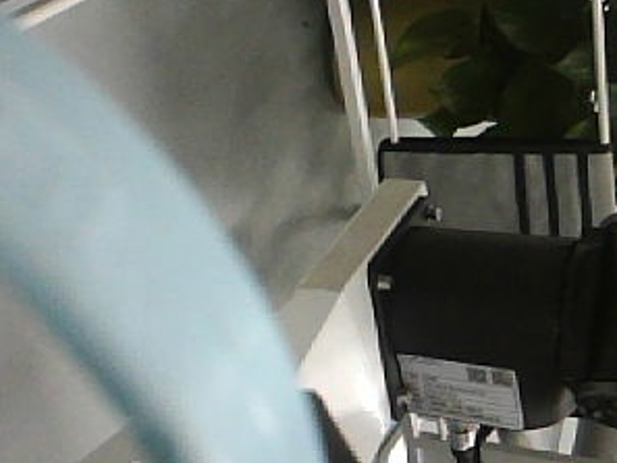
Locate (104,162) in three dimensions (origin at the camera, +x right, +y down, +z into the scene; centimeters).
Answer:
(-1.3, -0.4, 6.5)

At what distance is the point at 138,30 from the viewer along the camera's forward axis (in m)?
1.491

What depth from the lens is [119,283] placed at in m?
0.064

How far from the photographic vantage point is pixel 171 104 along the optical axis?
157.4 cm

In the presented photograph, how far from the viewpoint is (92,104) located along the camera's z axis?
67 mm

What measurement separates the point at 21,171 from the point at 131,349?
0.042 ft

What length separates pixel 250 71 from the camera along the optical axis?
176.5 cm

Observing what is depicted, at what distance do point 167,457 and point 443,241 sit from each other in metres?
0.444

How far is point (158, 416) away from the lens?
0.065 meters

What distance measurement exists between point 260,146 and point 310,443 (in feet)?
5.728

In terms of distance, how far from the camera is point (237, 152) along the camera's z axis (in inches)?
69.03

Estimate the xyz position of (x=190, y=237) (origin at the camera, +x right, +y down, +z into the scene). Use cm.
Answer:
(-0.8, 0.0, 6.9)

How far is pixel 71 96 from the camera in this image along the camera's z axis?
0.066 m

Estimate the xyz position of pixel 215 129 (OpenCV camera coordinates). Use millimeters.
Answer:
(-155, -169, 1684)

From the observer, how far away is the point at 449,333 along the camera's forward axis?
0.489m

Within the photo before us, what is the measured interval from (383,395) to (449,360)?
44mm
